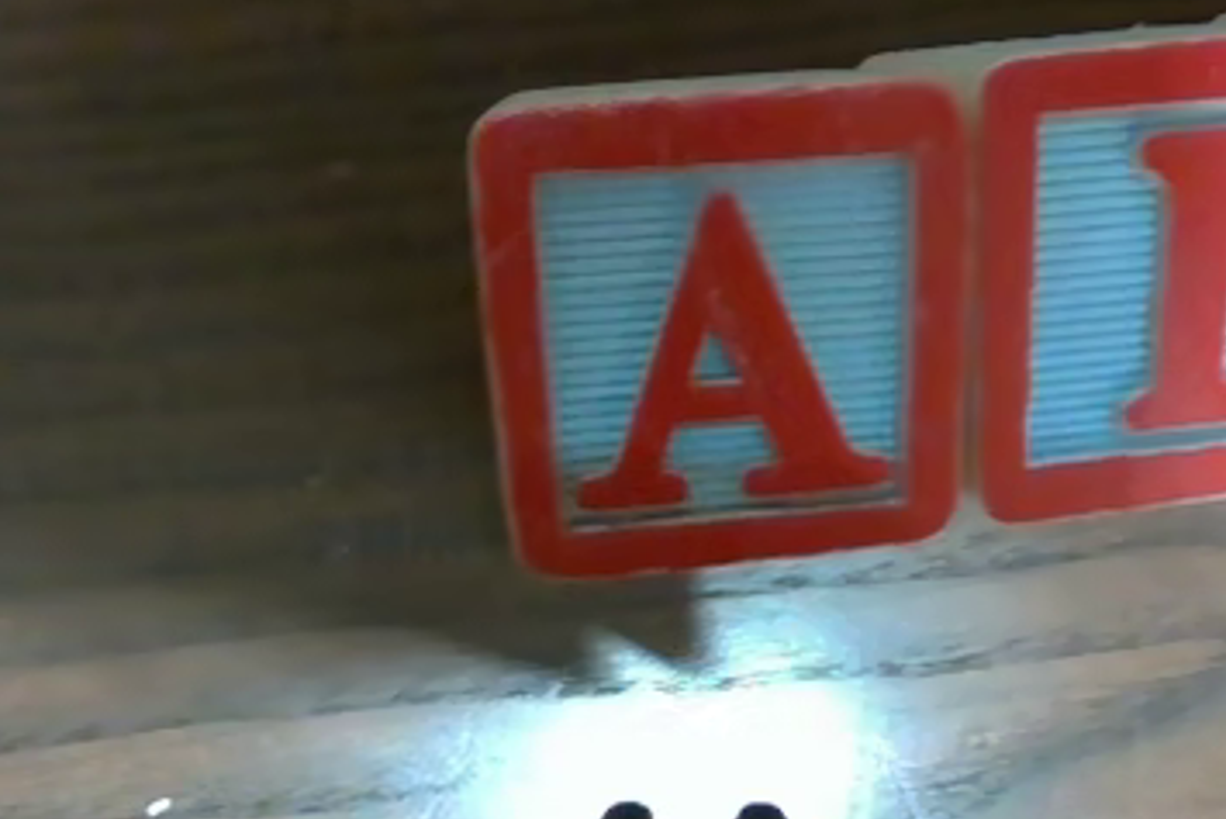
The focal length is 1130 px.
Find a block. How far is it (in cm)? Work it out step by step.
Location: (716, 215)
Edge pixels: (711, 79), (748, 558)
Span in the image = sqrt((748 - 711)^2 + (558 - 79)^2) = 480 px
Real span ≈ 3.0 cm
Depth = focal length * real span / span in the image = 1130 * 3.0 / 480 = 7.1 cm
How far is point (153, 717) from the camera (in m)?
0.107
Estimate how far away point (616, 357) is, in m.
0.069
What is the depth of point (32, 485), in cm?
9.8
